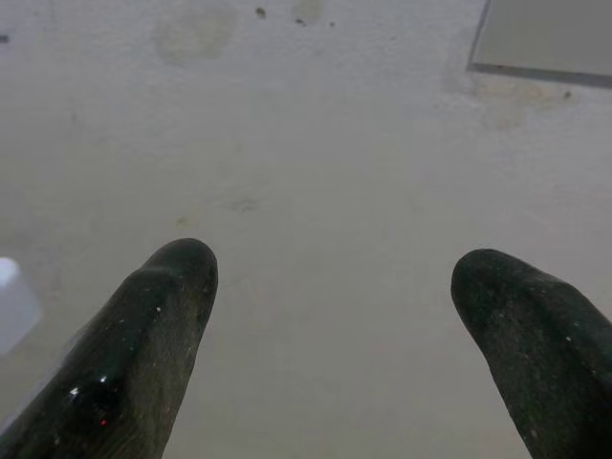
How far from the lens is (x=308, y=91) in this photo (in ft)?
1.114

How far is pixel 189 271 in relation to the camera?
0.084 meters

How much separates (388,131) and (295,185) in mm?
102

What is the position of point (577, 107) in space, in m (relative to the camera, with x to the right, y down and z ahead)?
(0.233, -0.106, 0.336)

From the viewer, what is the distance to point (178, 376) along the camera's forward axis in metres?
0.077

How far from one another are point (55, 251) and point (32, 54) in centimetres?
20.8

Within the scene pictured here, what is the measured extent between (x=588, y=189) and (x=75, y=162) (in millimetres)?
504

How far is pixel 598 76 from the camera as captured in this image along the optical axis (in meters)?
0.322

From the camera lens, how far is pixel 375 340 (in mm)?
480

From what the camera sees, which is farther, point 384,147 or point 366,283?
point 366,283

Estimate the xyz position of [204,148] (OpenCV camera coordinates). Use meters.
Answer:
(-0.100, -0.076, 0.371)

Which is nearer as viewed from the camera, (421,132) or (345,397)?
(421,132)

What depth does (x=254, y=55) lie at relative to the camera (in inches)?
12.91

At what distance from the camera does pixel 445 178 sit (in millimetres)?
374

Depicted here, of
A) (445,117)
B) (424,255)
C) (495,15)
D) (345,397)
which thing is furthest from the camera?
(345,397)

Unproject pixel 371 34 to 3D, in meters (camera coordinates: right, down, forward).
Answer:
(0.051, -0.158, 0.316)

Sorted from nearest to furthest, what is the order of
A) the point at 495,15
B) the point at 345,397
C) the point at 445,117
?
1. the point at 495,15
2. the point at 445,117
3. the point at 345,397

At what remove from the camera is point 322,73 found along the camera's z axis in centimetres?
33.2

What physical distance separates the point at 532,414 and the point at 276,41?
0.321 meters

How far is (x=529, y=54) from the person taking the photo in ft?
1.038

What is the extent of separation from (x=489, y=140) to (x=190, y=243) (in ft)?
1.090

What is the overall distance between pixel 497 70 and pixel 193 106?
0.265 m

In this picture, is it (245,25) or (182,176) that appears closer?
(245,25)
